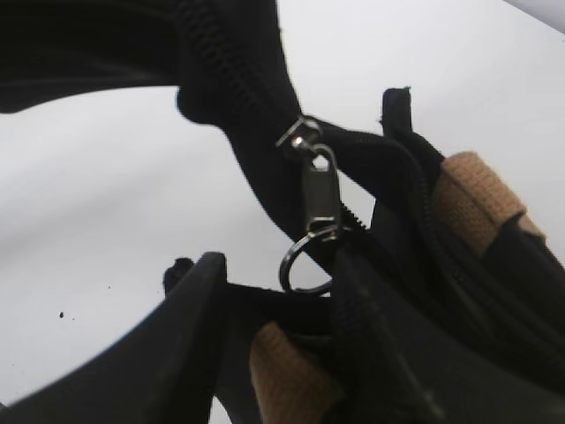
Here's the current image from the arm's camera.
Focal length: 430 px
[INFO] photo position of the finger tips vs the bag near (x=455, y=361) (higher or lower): higher
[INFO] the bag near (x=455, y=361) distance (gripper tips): 5.9 centimetres
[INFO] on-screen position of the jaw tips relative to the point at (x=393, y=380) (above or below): above
